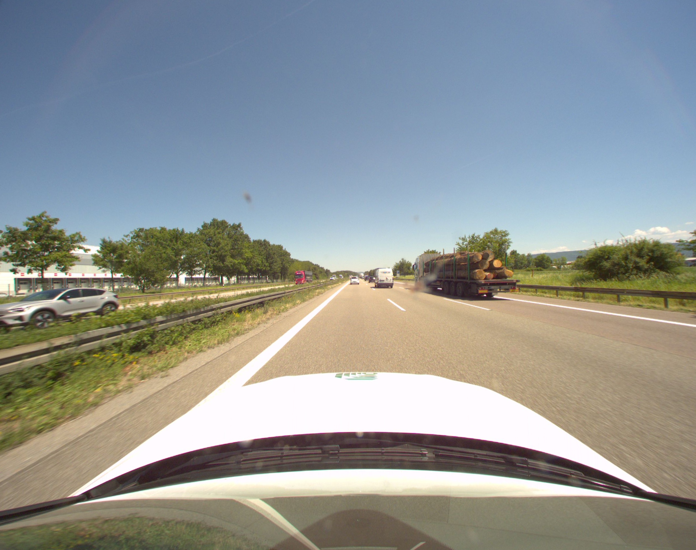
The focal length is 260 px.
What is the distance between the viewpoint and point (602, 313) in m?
10.2

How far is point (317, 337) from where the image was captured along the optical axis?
6395mm

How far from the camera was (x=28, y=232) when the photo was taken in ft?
96.2

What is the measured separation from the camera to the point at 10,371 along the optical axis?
322cm

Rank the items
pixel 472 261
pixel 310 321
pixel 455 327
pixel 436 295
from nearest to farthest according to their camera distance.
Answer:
pixel 455 327 → pixel 310 321 → pixel 472 261 → pixel 436 295

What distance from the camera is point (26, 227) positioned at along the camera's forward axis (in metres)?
30.6

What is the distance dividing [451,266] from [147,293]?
20.7 m

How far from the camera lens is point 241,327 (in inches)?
304

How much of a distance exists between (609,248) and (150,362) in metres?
25.9

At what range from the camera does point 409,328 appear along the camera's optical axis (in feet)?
24.7

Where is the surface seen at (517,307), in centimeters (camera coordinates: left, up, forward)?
(-776, -156, 1228)

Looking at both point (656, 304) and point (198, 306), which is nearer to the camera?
point (198, 306)

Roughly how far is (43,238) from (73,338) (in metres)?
44.7

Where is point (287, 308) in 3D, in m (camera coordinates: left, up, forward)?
(3.14, -1.67, 12.59)

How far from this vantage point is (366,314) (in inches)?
411

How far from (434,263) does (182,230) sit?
192ft

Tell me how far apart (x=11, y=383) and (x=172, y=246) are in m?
63.4

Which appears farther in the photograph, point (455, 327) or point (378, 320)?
point (378, 320)

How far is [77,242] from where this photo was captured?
3455 cm

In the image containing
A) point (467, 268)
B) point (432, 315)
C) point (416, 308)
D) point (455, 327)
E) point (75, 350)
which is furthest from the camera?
point (467, 268)

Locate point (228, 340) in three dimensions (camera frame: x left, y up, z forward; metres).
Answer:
(3.10, -1.64, 6.51)

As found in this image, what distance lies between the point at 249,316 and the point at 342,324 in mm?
3588

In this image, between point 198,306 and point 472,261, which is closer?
point 198,306
